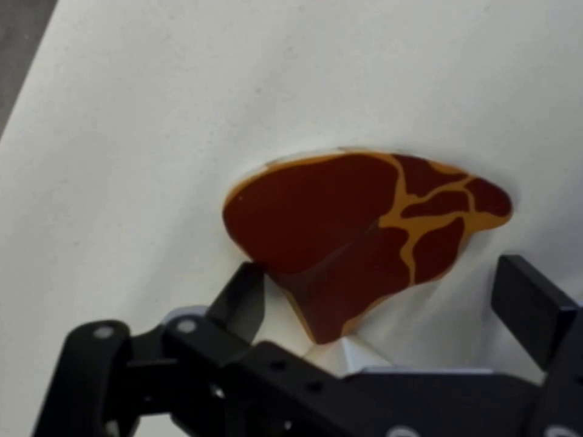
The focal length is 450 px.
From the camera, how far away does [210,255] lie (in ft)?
0.51

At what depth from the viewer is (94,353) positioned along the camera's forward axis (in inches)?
3.86

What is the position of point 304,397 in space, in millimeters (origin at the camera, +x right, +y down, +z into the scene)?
(2, 32, 80)

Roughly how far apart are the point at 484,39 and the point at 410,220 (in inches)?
2.37

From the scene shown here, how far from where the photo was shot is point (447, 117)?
145 millimetres

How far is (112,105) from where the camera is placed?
14.1 centimetres

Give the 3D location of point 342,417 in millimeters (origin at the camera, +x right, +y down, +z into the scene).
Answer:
(8, 33, 73)

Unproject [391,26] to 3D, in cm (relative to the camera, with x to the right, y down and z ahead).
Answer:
(3.0, -5.9, 13.6)

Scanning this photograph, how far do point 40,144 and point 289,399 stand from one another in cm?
11.7

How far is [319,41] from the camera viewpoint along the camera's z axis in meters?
0.14

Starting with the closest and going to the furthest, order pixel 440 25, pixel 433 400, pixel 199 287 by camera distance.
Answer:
pixel 433 400
pixel 440 25
pixel 199 287

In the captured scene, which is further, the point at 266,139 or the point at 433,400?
the point at 266,139

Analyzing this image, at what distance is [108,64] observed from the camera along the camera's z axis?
0.450 ft

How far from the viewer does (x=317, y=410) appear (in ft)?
0.25

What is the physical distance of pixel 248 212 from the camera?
14.0 centimetres

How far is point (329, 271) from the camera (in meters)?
0.15

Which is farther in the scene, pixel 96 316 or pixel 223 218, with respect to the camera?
pixel 96 316

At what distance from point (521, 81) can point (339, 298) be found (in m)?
0.09

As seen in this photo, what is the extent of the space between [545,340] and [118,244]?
138mm

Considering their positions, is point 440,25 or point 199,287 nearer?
point 440,25

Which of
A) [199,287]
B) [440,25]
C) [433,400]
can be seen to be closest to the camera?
[433,400]

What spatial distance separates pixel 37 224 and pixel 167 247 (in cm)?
4.4

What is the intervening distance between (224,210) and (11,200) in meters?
0.07
